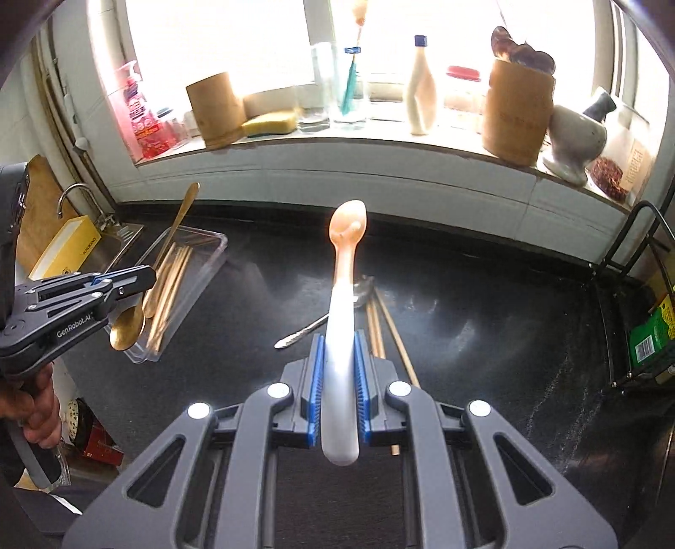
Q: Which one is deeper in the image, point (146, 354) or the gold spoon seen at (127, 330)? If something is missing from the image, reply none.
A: Point (146, 354).
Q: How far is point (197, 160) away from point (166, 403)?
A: About 46.2 centimetres.
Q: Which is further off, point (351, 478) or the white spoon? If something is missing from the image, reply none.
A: Point (351, 478).
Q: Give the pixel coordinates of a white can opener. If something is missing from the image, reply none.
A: none
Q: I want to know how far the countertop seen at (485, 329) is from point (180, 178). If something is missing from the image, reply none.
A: About 68.7 centimetres.
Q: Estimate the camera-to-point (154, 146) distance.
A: About 46.1 centimetres.
